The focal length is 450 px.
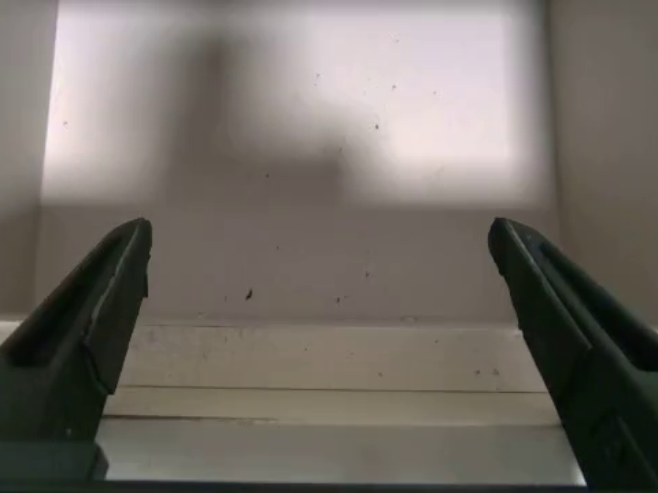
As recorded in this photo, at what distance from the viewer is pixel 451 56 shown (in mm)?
297

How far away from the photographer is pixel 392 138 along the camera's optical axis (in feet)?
0.932

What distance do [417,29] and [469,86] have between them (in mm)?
51

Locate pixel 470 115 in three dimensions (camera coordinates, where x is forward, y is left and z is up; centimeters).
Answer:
(29.1, -8.9, 8.3)

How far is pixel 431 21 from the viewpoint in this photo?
29.8cm

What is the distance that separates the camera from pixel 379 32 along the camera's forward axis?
29.5 centimetres

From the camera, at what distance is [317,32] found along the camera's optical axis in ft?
0.946

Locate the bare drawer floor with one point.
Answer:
(305, 137)

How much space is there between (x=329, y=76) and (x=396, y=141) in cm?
6.0

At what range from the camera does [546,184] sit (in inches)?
11.49

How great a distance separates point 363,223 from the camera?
270 millimetres

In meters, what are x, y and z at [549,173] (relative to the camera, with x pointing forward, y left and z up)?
(0.293, -0.138, 0.046)

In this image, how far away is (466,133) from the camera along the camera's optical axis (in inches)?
11.45
